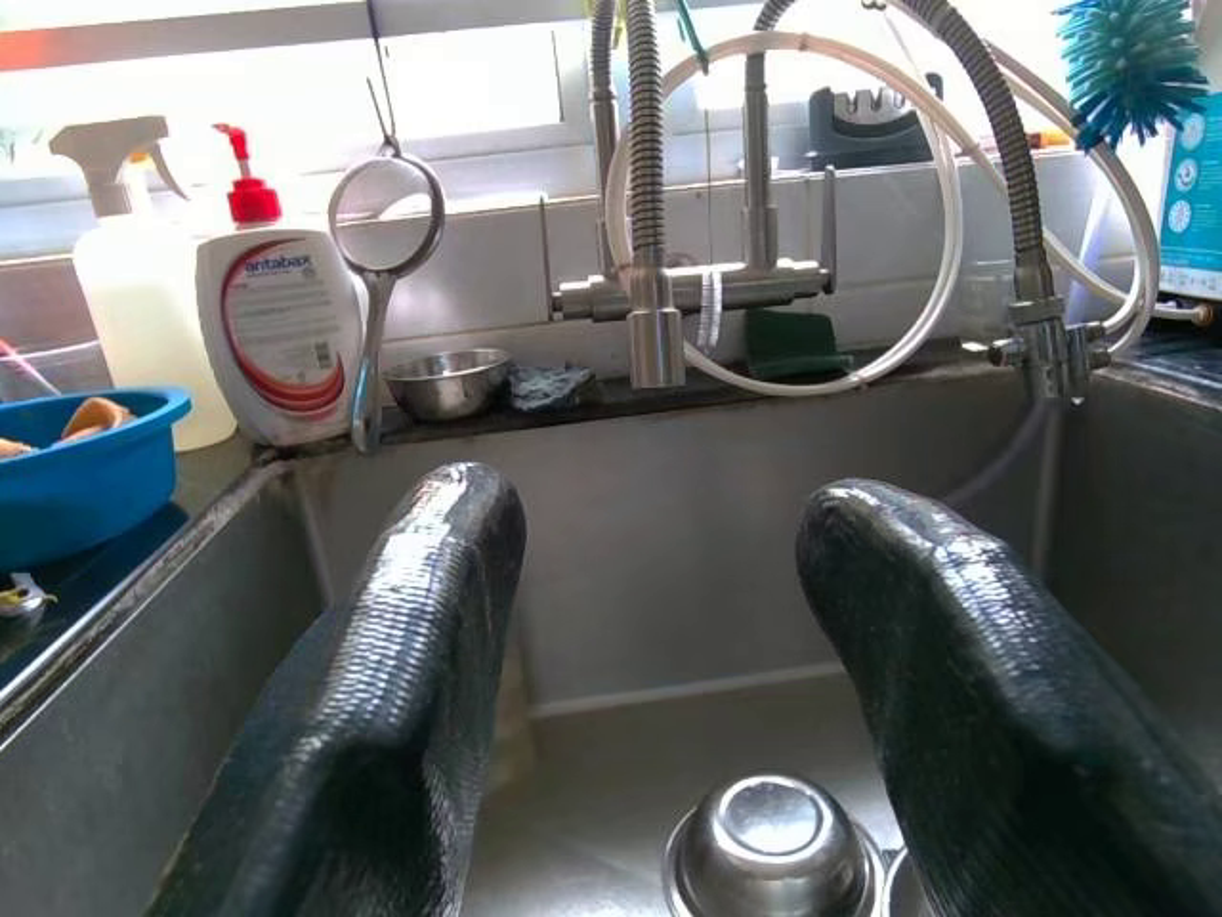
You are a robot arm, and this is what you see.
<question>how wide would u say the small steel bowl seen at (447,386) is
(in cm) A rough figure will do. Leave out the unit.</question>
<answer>7</answer>
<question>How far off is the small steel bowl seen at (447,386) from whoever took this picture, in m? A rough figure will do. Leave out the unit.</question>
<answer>0.49</answer>
